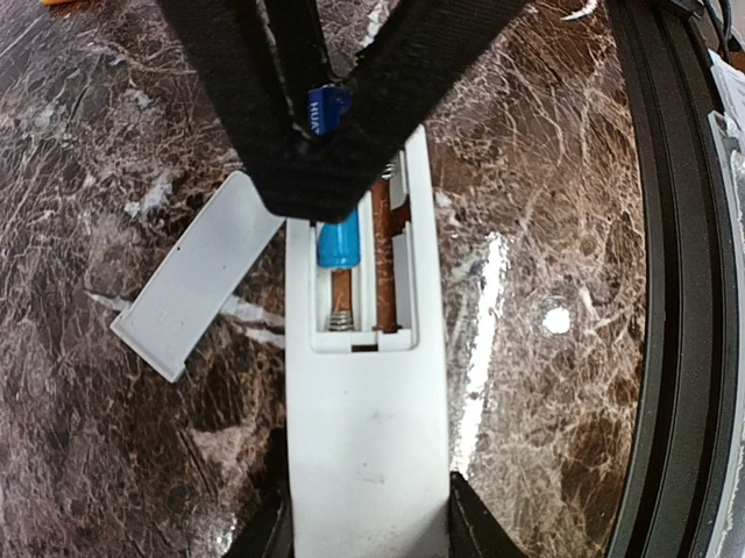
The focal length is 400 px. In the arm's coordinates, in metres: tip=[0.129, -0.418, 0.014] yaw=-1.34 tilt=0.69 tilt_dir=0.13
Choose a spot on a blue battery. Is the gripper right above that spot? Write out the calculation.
Blue battery: pixel (330, 101)
Spot straight below the gripper: (372, 492)
Error right in the image ≈ -0.011 m
Error up in the image ≈ 0.076 m
Image right, in the arm's axes = (cos(yaw), sin(yaw)) = (cos(-1.34), sin(-1.34)) = (0.229, -0.973)
Image up, in the arm's axes = (-sin(yaw), cos(yaw)) = (0.973, 0.229)
Move = error right × image right + error up × image up = -0.011 × (0.229, -0.973) + 0.076 × (0.973, 0.229) = (0.071, 0.028) m
Goal = tip + move = (0.129, -0.418) + (0.071, 0.028) = (0.200, -0.390) m
Distance to move = √(0.071² + 0.028²) = 0.076 m
Lined up (within 0.02 m)? 0.076 ≥ 0.02, so no
